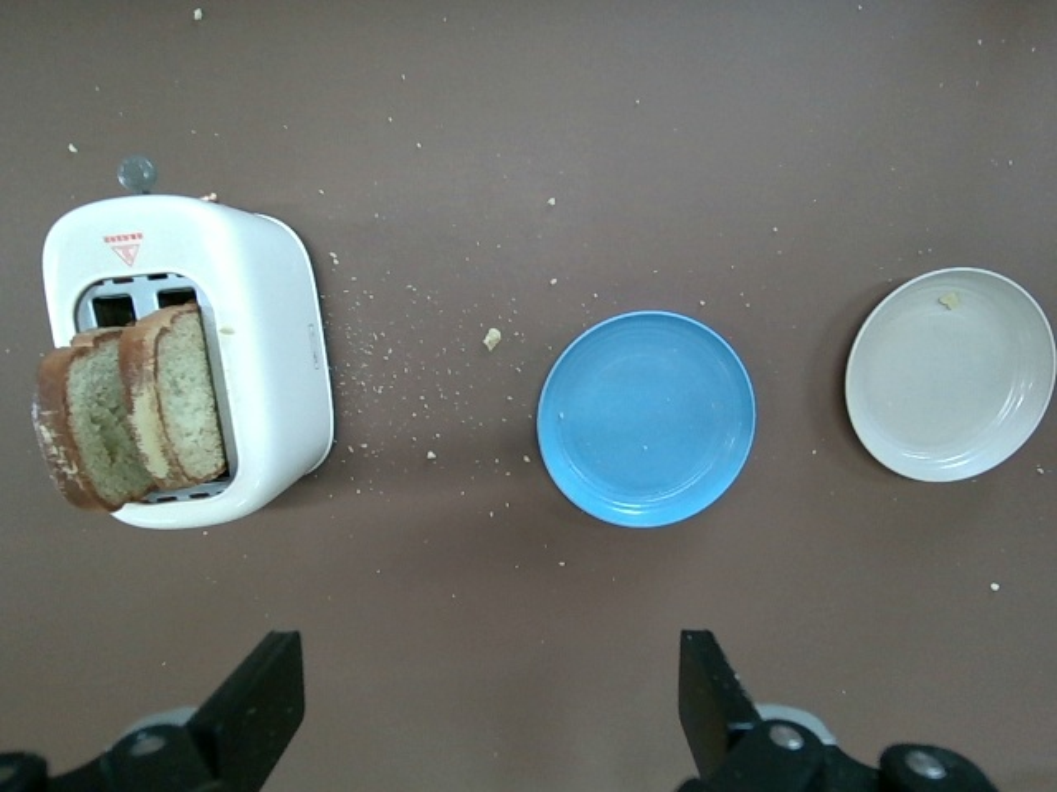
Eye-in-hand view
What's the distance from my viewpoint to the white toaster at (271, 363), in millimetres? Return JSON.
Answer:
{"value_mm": 439}
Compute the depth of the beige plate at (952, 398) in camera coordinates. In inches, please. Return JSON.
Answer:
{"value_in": 23.5}
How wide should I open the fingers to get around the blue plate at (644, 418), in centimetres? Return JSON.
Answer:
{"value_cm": 20.0}
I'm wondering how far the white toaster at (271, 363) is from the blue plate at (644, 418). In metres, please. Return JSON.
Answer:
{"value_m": 0.325}
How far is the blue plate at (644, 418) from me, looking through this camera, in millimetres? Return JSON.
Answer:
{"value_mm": 593}
